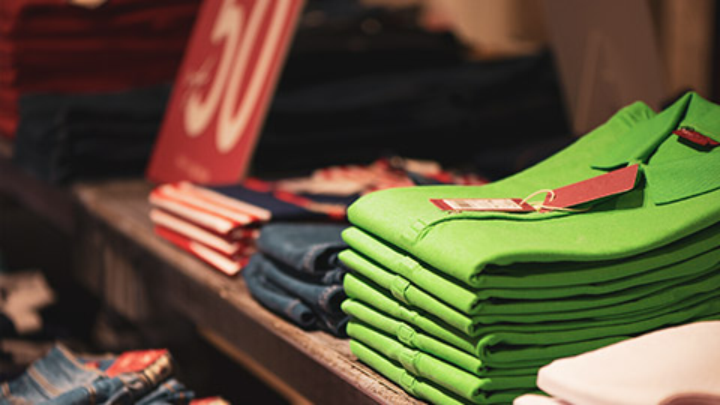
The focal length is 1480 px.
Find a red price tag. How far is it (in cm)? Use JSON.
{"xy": [593, 188], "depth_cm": 110.4}
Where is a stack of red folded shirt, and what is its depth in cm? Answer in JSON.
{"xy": [276, 200], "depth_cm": 145.7}
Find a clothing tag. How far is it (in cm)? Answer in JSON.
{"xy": [482, 204], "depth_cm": 109.0}
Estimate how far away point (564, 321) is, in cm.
104.1
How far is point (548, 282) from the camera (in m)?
1.018
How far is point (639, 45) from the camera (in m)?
1.712
